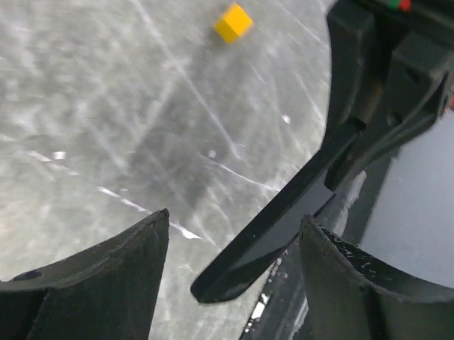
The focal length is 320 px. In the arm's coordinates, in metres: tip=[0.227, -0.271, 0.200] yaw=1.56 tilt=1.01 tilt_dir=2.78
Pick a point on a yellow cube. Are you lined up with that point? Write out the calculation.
Yellow cube: pixel (233, 25)
Going straight down, the gripper lands at: (147, 204)
Gap right in the image: about 0.073 m
Gap up in the image: about 0.182 m
Image right, in the arm's axes = (cos(yaw), sin(yaw)) = (cos(1.56), sin(1.56)) = (0.011, 1.000)
Image up, in the arm's axes = (-sin(yaw), cos(yaw)) = (-1.000, 0.011)
Move = gap right * image right + gap up * image up = 0.073 * (0.011, 1.000) + 0.182 * (-1.000, 0.011) = (-0.181, 0.075) m
Target = tip + move = (0.227, -0.271) + (-0.181, 0.075) = (0.046, -0.196) m
Distance to move = sqrt((-0.181)^2 + 0.075^2) = 0.196 m
Lined up (within 0.02 m)? 0.196 >= 0.02, so no
